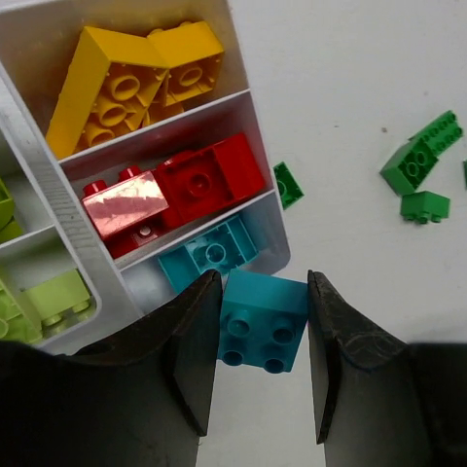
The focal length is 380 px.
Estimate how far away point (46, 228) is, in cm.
16.5
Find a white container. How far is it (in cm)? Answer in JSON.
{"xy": [263, 222], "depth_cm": 24.5}
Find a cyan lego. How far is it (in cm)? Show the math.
Location: (263, 322)
Edge pixels: (253, 365), (271, 276)
Size in pixels = √((271 - 253)² + (365 - 276)²) = 91 px
Physical size ≈ 3.5 cm
Depth = focal length × physical size / size in pixels = 380 × 3.5 / 91 = 14.6 cm
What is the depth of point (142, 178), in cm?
16.6
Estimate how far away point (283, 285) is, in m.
0.139
